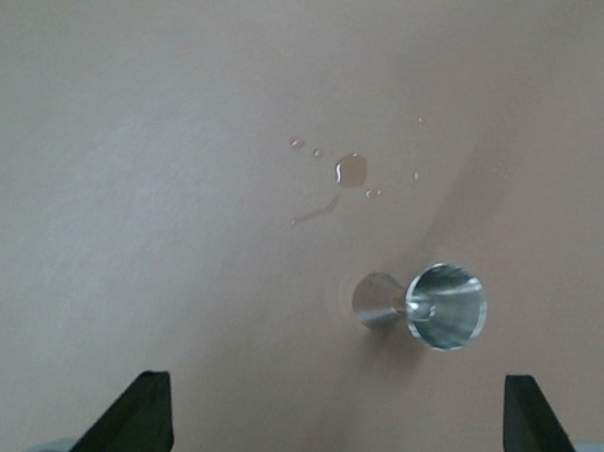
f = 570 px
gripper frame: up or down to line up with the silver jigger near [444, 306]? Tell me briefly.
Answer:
It's down in the gripper's frame.
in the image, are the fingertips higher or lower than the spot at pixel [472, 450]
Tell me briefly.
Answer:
The fingertips are higher in the image.
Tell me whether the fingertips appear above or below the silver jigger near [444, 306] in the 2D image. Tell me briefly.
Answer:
The fingertips appear below the silver jigger near [444, 306] in the 2D image.
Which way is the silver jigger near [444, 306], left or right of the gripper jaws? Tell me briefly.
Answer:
The silver jigger near [444, 306]? right.
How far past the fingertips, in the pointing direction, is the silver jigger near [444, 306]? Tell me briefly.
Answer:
About 0.160 m along the axis.
